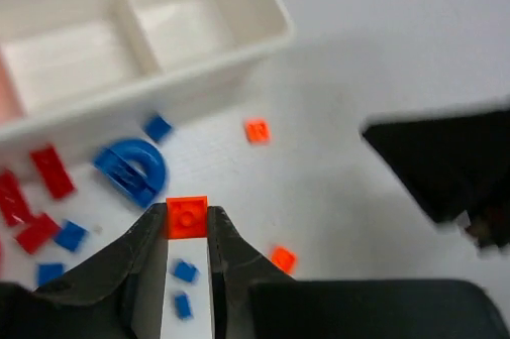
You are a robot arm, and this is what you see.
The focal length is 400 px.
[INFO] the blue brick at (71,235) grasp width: 1.5 centimeters
